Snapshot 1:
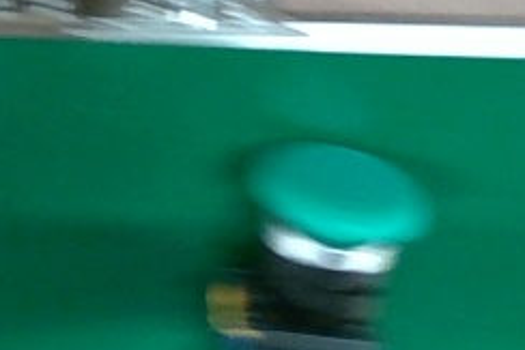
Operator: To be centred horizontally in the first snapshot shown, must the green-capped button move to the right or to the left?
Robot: left
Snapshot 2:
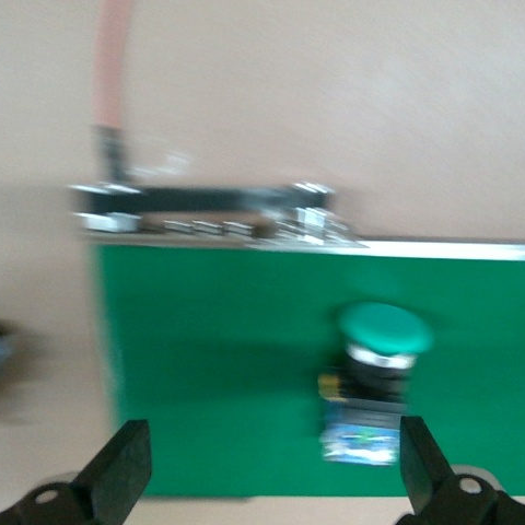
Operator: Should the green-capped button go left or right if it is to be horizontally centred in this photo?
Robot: left
